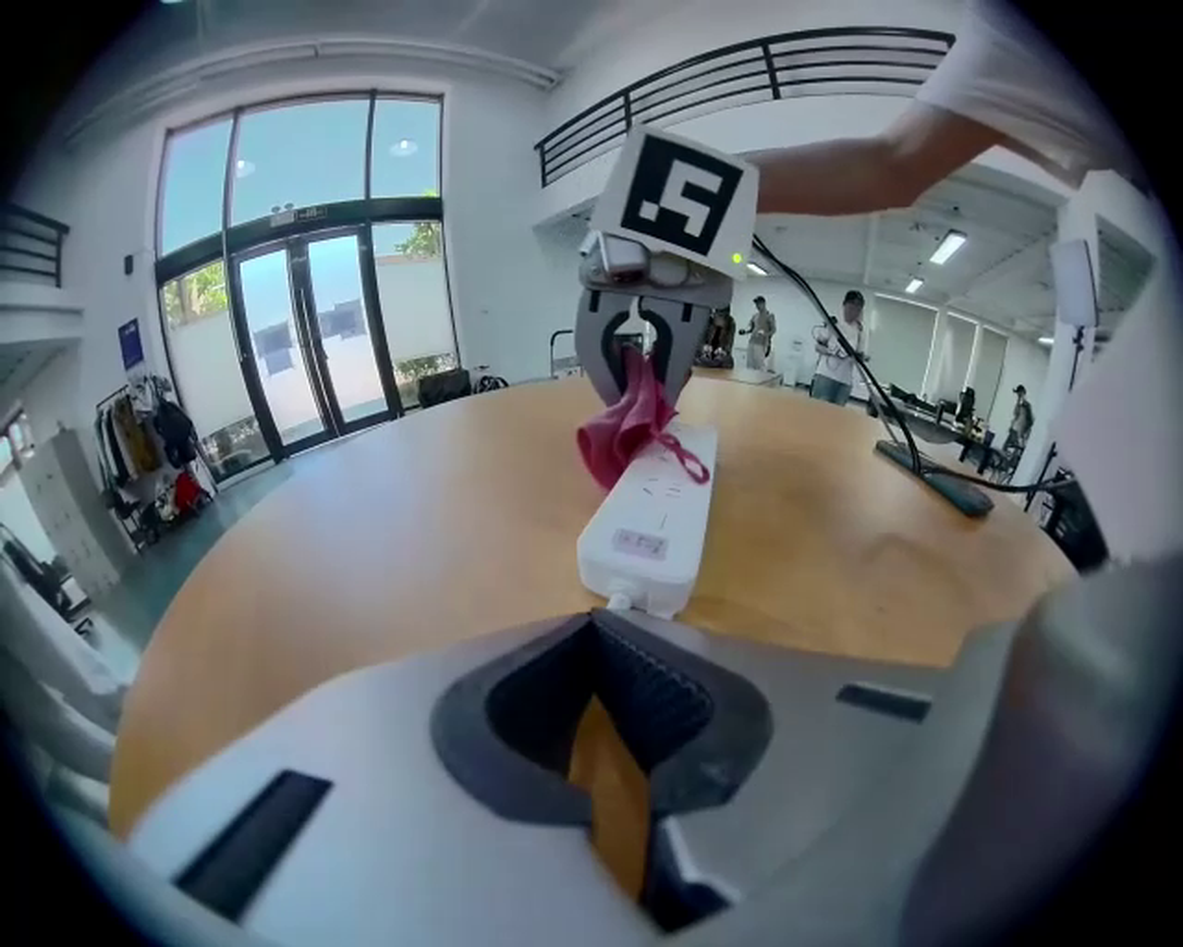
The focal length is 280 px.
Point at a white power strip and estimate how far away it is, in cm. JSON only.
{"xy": [638, 550], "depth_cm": 12.9}
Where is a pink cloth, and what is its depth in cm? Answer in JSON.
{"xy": [625, 426], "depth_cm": 18.0}
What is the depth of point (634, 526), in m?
0.14
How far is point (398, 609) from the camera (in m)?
0.13
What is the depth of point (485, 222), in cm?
266.9
